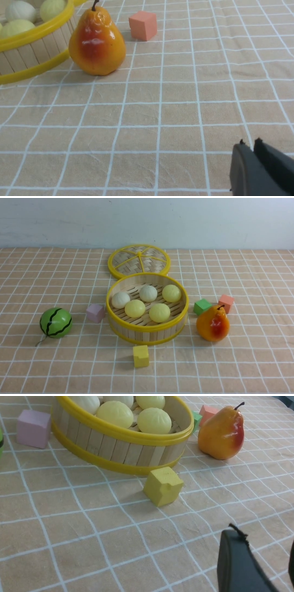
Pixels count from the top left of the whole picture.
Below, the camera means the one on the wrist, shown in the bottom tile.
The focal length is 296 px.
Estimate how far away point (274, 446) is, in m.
0.69
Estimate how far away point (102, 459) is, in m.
0.40
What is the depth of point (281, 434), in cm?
76.2
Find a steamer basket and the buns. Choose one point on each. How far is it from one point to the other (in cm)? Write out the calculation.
Steamer basket: at (118, 451), depth ≈ 39.9 cm
Buns: at (114, 413), depth ≈ 42.2 cm
Gap in the image plane ≈ 5.6 cm
Depth gap = 42.2 - 39.9 = 2.3 cm
Total distance = √(gap in the image plane² + depth gap²) = √(5.6² + 2.3²) = 6.1 cm
